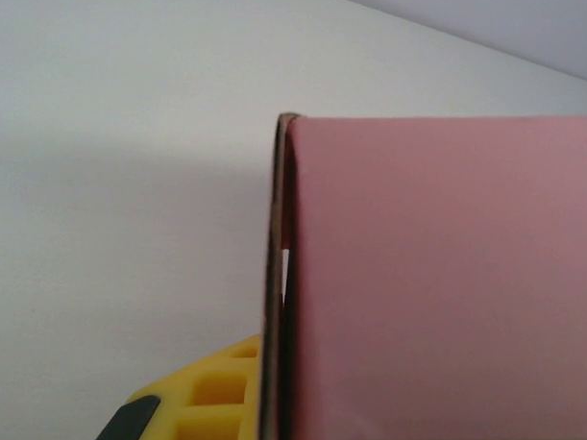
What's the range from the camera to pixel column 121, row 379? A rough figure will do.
18 cm.

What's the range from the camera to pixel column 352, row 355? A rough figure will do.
5 cm.

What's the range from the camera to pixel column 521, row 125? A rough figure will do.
8 cm.

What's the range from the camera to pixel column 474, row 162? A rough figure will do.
7 cm.

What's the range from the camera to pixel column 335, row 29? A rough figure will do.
42 cm.

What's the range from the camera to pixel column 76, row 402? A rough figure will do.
17 cm.

